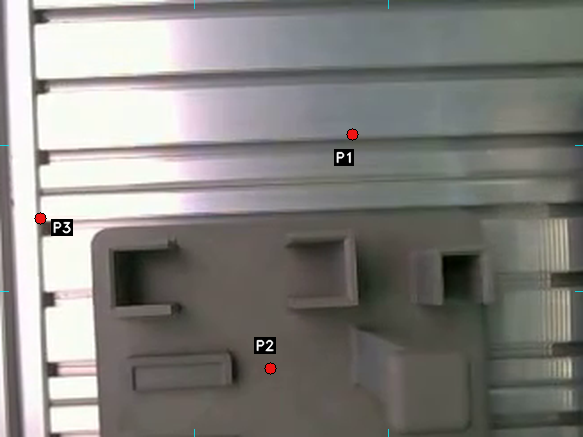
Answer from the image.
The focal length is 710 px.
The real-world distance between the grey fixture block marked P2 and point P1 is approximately 13.8cm.
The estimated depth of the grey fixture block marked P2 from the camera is 38.4cm.
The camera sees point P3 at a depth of 39.0cm.
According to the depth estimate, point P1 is 40.5cm from the camera.
